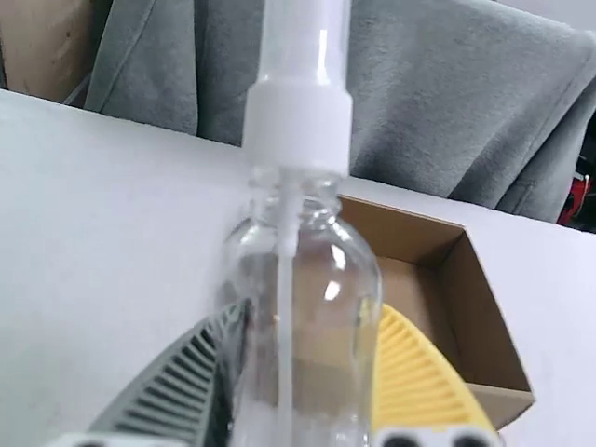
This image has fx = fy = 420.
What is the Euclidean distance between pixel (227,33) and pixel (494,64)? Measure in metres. Around 0.261 m.
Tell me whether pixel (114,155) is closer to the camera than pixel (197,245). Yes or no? No
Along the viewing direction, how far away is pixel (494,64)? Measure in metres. I'd say 0.404 m.
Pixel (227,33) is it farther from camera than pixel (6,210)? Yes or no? Yes
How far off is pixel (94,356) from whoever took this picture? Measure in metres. 0.231 m.
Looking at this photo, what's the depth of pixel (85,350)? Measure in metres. Its depth is about 0.232 m.
